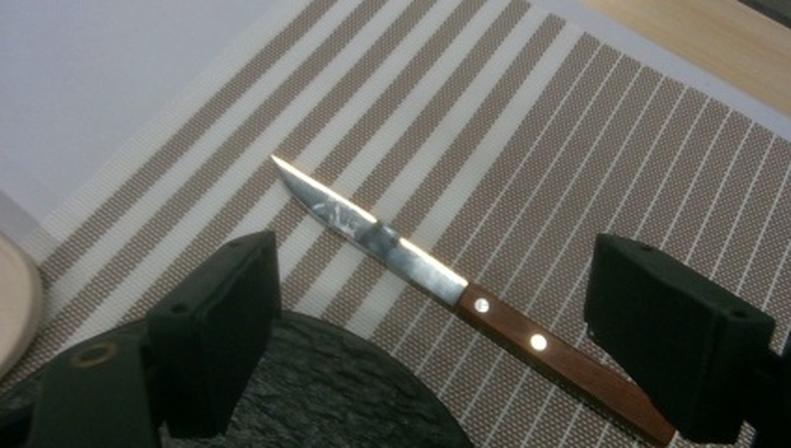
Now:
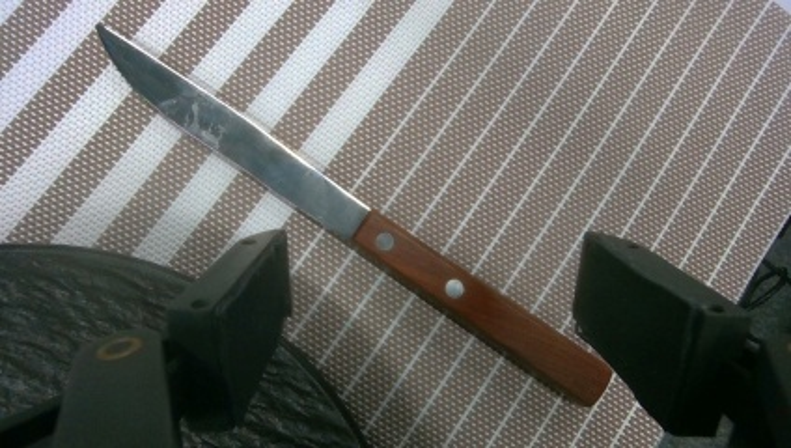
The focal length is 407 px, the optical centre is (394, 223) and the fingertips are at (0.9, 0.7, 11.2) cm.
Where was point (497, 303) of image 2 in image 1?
[572, 355]
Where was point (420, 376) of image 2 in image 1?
[515, 420]
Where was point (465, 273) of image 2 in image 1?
[545, 330]
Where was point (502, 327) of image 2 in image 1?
[579, 374]
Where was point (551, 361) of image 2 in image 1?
[625, 404]
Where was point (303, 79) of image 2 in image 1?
[407, 191]
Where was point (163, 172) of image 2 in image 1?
[310, 256]
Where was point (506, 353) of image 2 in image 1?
[584, 400]
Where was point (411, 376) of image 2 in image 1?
[505, 420]
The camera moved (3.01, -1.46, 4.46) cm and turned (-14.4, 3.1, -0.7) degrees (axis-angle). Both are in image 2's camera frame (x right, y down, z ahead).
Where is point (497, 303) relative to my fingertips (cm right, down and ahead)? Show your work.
In image 1: (572, 355)
Lens distortion: small
Corrected for the turn = (572, 355) rotated by (14.4, -3.1, 0.7) degrees = (538, 249)
Disparity in y = 249 - 303 = -54 px
Pixels from centre = 249 - 223 = 26 px
Depth = (focal length * move down - pixels from centre * move ahead) / disparity = (407 * (-1.46) - 26 * 4.46) / (-54) = (-594.22 - 115.96) / (-54) = -710.18 / (-54) = 13.2 cm
Right of the camera = (x - centre x) * depth / focal length = (497 - 394) * 13.2 / 407 = 3.3 cm
Down from the camera = (y - centre y) * depth / focal length = (303 - 223) * 13.2 / 407 = 2.6 cm
From the fingertips = (right, down, depth) - fingertips = (3.3, 2.6, 13.2) - (0.9, 0.7, 11.2) = (2.4, 1.9, 2.0) cm
Is that point where the fingertips would close? no
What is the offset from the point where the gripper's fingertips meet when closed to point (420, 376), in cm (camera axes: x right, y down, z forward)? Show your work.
In image 1: (515, 420)
Lens distortion: small
Corrected for the turn = (515, 420) rotated by (14.4, -3.1, 0.7) degrees = (481, 305)
Disparity in y = 305 - 376 = -71 px
Pixels from centre = 305 - 223 = 82 px
Depth = (focal length * move down - pixels from centre * move ahead) / disparity = (407 * (-1.46) - 82 * 4.46) / (-71) = (-594.22 - 365.72) / (-71) = -959.94 / (-71) = 13.5 cm
Right of the camera = (x - centre x) * depth / focal length = (420 - 394) * 13.5 / 407 = 0.9 cm
Down from the camera = (y - centre y) * depth / focal length = (376 - 223) * 13.5 / 407 = 5.1 cm
From the fingertips = (right, down, depth) - fingertips = (0.9, 5.1, 13.5) - (0.9, 0.7, 11.2) = (0.0, 4.4, 2.3) cm
Is that point where the fingertips would close? no
